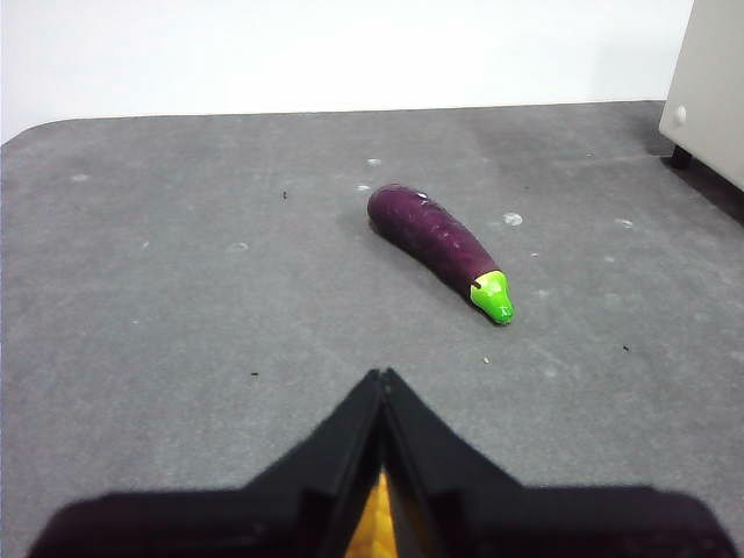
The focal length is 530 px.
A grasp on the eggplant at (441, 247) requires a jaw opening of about 40 millimeters.
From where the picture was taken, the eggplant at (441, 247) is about 365 millimeters away.
